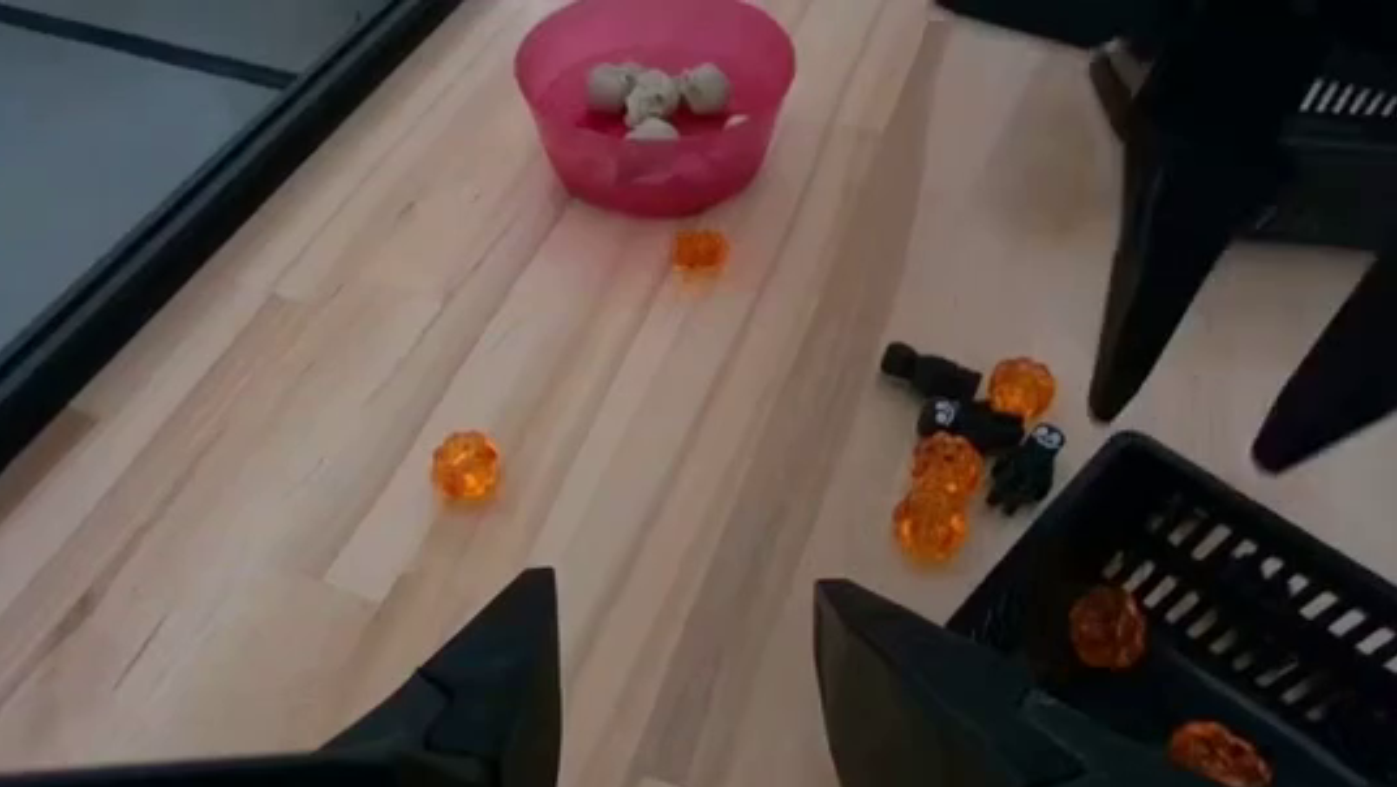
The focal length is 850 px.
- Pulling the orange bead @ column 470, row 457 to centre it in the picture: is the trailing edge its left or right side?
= left
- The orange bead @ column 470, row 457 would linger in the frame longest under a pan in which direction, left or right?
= left
